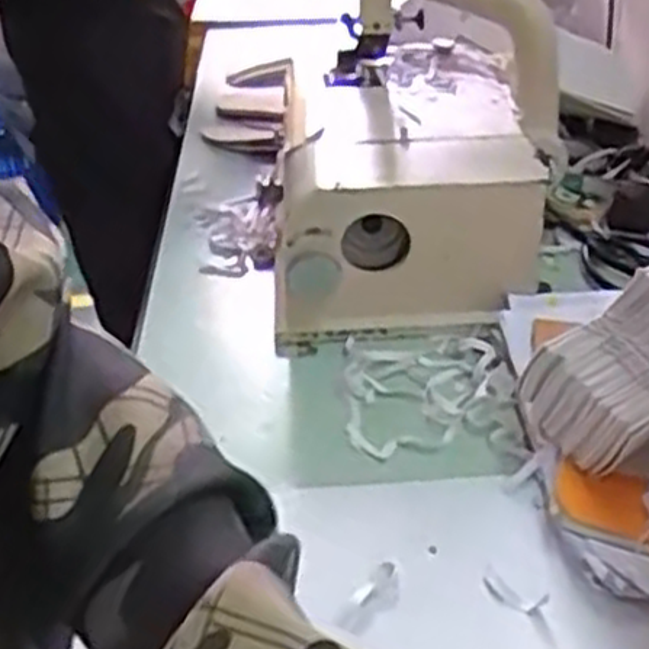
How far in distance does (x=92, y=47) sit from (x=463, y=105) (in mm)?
514

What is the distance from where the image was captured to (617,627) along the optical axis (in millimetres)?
608

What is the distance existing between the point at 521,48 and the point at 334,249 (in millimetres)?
301

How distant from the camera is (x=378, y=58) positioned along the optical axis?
0.99m

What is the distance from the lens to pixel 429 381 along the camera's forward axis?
0.81 meters

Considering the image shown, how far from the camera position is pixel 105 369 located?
1.233 ft

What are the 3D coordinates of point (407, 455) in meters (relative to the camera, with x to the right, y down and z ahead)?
(0.063, 0.099, 0.756)

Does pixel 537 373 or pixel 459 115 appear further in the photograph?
pixel 459 115

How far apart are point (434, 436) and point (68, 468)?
0.45m

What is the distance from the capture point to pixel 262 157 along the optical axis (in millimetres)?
1168

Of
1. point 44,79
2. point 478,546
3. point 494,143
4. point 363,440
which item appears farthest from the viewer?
point 44,79

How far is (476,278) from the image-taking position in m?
0.85

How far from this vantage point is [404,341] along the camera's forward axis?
2.830 ft

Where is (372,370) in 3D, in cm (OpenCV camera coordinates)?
(4.0, 3.8, 82.5)

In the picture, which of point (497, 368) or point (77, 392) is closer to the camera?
point (77, 392)

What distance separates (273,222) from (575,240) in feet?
1.01

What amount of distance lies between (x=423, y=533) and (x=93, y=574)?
38.1 cm

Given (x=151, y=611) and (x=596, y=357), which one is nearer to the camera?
(x=151, y=611)

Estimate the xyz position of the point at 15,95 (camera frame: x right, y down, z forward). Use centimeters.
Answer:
(-39.0, -29.0, 127.3)

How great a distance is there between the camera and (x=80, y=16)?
1216mm

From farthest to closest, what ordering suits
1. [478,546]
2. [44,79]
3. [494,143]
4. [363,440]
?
1. [44,79]
2. [494,143]
3. [363,440]
4. [478,546]

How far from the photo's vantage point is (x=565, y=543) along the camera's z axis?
652 millimetres

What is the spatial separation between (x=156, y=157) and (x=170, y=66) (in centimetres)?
15.2
